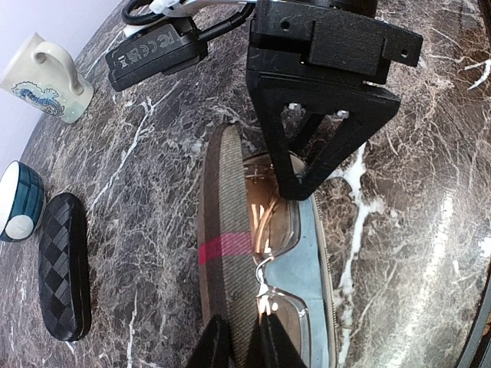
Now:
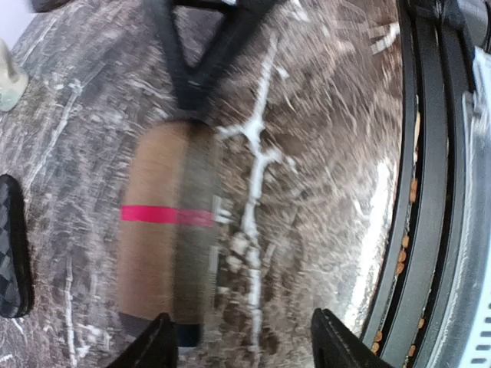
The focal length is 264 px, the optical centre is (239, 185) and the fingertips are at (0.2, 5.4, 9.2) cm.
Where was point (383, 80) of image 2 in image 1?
[484, 126]
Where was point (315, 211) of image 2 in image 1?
[415, 269]
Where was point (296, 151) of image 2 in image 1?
[398, 201]
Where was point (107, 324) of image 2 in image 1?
[173, 365]
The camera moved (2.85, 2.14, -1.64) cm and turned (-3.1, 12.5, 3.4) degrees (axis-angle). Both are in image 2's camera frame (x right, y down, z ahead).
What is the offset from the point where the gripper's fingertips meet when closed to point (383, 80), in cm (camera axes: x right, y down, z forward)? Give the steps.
Match in image 1: (484, 126)
Lens distortion: too large to triangulate
Estimated depth ≈ 18.7 cm
Right of the camera ≈ 12.1 cm
Down from the camera ≈ -8.8 cm
From the fingertips = (right, down, depth) − fingertips = (12.1, -8.8, 18.7) − (0.2, 5.4, 9.2) = (11.9, -14.2, 9.5) cm
Would the fingertips close on that exact spot? no
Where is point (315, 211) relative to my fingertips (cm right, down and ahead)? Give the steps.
Match in image 1: (415, 269)
Lens distortion: too large to triangulate
Estimated depth ≈ 17.1 cm
Right of the camera ≈ 5.1 cm
Down from the camera ≈ 1.8 cm
From the fingertips = (right, down, depth) − fingertips = (5.1, 1.8, 17.1) − (0.2, 5.4, 9.2) = (4.9, -3.6, 7.9) cm
Would the fingertips close on that exact spot? no
